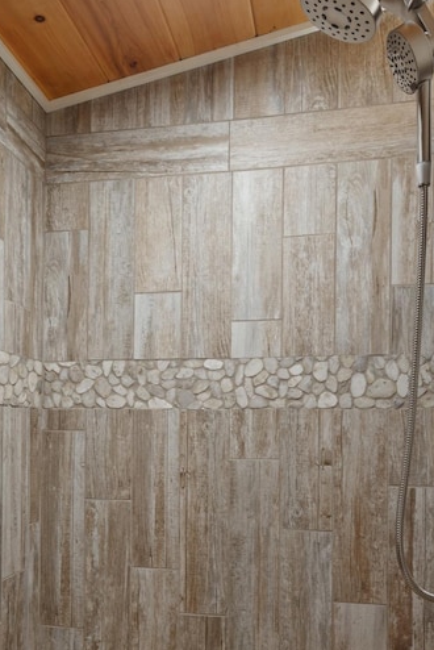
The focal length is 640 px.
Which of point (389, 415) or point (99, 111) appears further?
point (99, 111)

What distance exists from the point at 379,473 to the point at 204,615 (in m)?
0.68

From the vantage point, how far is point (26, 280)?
2.05m

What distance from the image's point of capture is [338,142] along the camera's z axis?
6.48 feet

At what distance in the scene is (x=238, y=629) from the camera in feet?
5.90

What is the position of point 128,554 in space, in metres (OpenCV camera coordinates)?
(-0.28, 0.72, 1.92)

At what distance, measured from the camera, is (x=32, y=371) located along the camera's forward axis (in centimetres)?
203

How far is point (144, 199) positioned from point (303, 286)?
583mm

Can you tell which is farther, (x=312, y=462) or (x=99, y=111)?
(x=99, y=111)

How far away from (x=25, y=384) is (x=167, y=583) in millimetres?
756

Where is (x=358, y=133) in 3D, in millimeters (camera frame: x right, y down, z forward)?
(411, -538, 1966)

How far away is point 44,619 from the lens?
1944 millimetres

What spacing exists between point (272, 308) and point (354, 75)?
0.71 metres

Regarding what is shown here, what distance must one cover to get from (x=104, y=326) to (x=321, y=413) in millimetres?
744

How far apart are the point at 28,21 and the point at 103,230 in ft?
1.90

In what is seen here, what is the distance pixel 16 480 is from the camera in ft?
6.15

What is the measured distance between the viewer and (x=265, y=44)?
2076 mm

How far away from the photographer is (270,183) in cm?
200

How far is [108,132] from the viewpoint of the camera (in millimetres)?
2176

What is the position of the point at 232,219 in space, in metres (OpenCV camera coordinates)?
(0.05, -0.31, 2.02)
